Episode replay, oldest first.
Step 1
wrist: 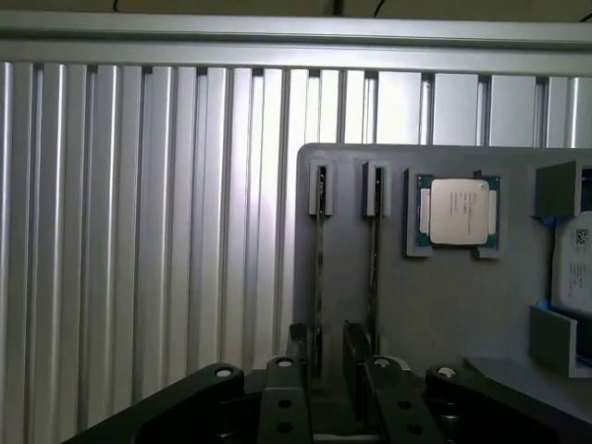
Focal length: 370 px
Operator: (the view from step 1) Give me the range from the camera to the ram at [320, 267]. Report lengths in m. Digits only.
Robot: 0.248
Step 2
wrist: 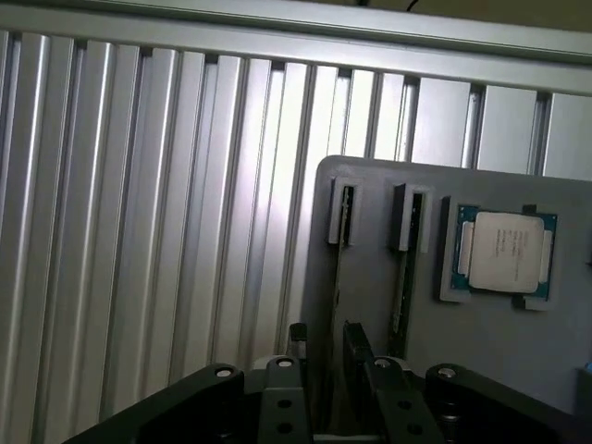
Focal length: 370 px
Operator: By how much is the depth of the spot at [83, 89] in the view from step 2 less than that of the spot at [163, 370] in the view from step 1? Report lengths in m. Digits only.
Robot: 0.042
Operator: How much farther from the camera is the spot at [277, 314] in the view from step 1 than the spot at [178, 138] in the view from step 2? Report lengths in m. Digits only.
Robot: 0.041
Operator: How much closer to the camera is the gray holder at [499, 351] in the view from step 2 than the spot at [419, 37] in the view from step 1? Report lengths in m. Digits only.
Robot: 0.044
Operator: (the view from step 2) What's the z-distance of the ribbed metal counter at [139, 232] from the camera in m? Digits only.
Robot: 0.218
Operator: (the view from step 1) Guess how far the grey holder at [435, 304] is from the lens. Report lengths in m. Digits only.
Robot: 0.246
